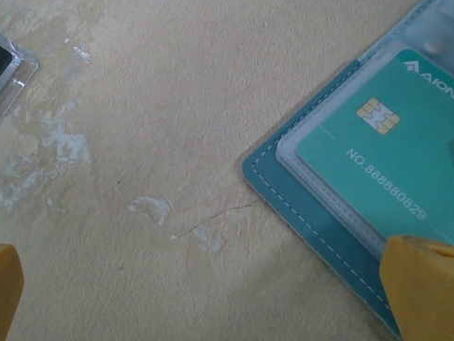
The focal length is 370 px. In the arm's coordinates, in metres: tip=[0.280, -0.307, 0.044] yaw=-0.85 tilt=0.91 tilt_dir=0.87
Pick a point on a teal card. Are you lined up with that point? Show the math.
Teal card: at (404, 150)
Going straight down, the gripper lands at: (212, 263)
Gap right in the image ≈ 0.060 m
Gap up in the image ≈ 0.031 m
Image right, in the arm's axes = (cos(yaw), sin(yaw)) = (cos(-0.85), sin(-0.85)) = (0.660, -0.751)
Image up, in the arm's axes = (-sin(yaw), cos(yaw)) = (0.751, 0.660)
Move = gap right × image right + gap up × image up = 0.060 × (0.660, -0.751) + 0.031 × (0.751, 0.660) = (0.063, -0.025) m
Target = tip + move = (0.280, -0.307) + (0.063, -0.025) = (0.343, -0.332) m
Distance to move = √(0.063² + (-0.025)²) = 0.068 m
Lined up (within 0.02 m)? 0.068 ≥ 0.02, so no
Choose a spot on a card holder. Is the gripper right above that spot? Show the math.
Card holder: at (439, 49)
Going straight down, the gripper lands at: (212, 263)
Gap right in the image ≈ 0.080 m
Gap up in the image ≈ 0.067 m
Image right, in the arm's axes = (cos(yaw), sin(yaw)) = (cos(-0.85), sin(-0.85)) = (0.660, -0.751)
Image up, in the arm's axes = (-sin(yaw), cos(yaw)) = (0.751, 0.660)
Move = gap right × image right + gap up × image up = 0.080 × (0.660, -0.751) + 0.067 × (0.751, 0.660) = (0.103, -0.016) m
Target = tip + move = (0.280, -0.307) + (0.103, -0.016) = (0.383, -0.323) m
Distance to move = √(0.103² + (-0.016)²) = 0.104 m
Lined up (within 0.02 m)? 0.104 ≥ 0.02, so no
